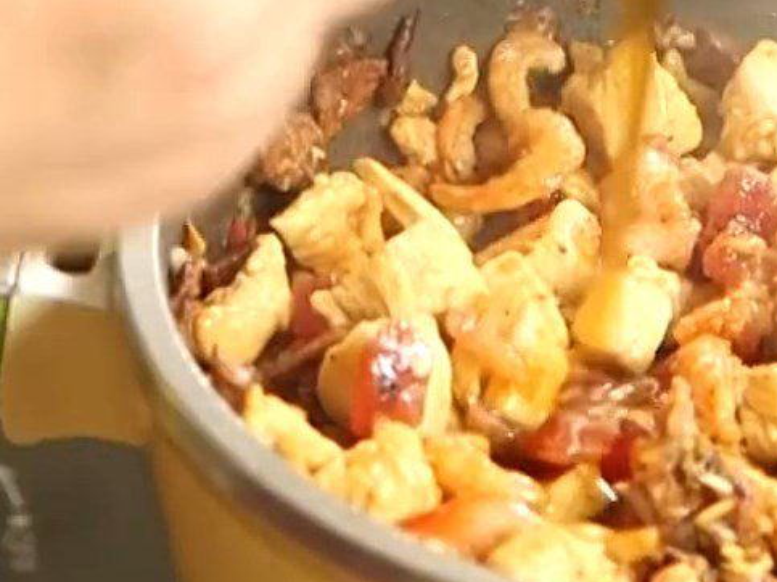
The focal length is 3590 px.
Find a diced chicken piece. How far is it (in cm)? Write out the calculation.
Pixel: (512, 346)
Edge pixels: (510, 422), (515, 253)
Apparent size = sqrt((515 - 510)^2 + (422 - 253)^2) = 169 px
Physical size: about 2.4 cm
Depth = focal length * physical size / apparent size = 3590 * 2.4 / 169 = 51.0 cm
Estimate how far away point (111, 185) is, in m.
0.39
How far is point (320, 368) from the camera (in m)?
0.51
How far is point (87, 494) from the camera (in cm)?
58.4
